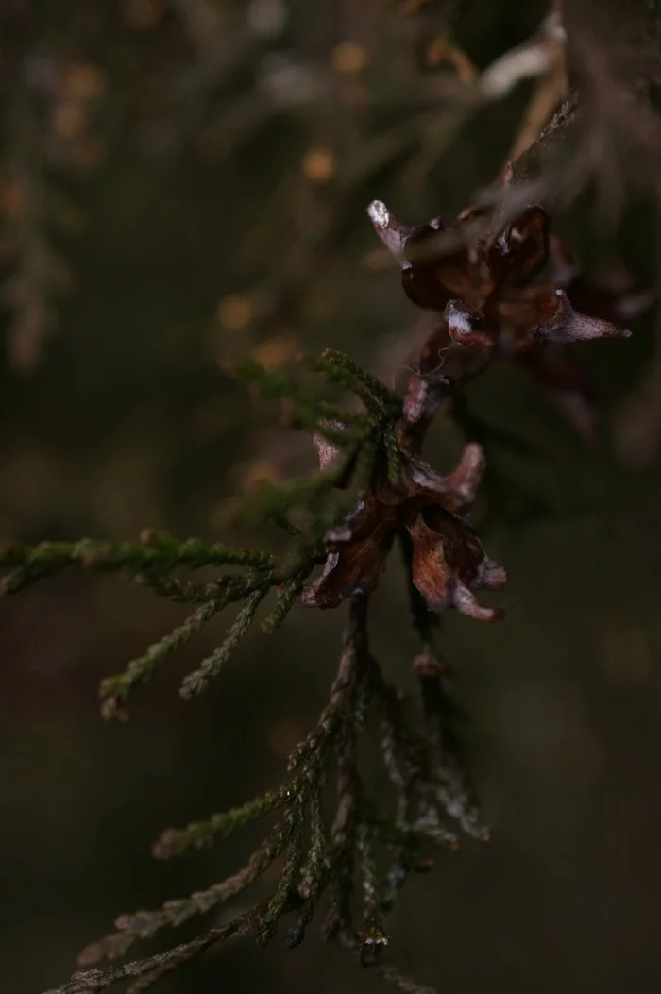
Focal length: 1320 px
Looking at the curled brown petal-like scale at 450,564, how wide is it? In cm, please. 0.6 cm wide.
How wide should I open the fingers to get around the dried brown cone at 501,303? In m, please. Somewhere near 0.022 m.
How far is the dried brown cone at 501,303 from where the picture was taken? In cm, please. That's 12.0 cm.
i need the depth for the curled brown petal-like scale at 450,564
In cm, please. Roughly 10.7 cm from the viewpoint.
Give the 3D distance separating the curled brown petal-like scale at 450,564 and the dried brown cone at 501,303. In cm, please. About 2.8 cm, straight-line.
